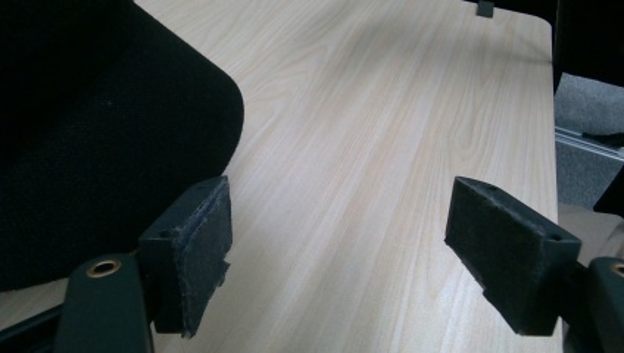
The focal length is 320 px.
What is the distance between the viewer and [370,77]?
12.73 inches

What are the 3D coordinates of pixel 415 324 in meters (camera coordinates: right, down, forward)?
(0.057, 0.082, 0.176)

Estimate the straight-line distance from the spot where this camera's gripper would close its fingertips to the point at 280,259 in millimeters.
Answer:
98

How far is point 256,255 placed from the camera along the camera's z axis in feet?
0.648

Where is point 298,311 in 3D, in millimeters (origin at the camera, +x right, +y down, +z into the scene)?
(-8, 75, 178)

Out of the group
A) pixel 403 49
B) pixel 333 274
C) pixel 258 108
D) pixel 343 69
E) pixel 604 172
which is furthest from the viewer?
pixel 604 172

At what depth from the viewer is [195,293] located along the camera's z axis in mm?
74

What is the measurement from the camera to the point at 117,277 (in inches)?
2.43

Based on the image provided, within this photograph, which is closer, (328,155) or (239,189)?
(239,189)

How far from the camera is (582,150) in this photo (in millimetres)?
1226

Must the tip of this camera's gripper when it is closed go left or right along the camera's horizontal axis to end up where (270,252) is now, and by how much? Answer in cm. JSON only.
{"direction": "left", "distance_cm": 3.6}

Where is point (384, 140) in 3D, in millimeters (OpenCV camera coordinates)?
(60, -30, 266)

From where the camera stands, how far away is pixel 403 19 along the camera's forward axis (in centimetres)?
40.8

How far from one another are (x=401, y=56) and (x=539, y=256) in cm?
32.3

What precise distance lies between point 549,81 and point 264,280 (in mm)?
351

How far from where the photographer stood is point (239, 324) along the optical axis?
0.172 m

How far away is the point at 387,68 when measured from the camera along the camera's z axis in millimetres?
335

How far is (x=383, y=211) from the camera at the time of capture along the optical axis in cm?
22.2

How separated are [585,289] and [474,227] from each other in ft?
0.092

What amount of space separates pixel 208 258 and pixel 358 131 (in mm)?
210

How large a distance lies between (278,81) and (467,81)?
19.2cm

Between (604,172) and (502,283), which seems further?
(604,172)

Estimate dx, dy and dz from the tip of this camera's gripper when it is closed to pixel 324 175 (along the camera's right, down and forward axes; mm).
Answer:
(0, -8, 126)

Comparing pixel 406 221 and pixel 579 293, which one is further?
pixel 406 221

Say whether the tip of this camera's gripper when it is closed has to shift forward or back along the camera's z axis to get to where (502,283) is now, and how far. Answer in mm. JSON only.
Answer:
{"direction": "back", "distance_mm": 35}

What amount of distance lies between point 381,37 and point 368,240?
0.269m

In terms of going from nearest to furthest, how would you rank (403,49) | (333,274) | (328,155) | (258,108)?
(333,274), (328,155), (258,108), (403,49)
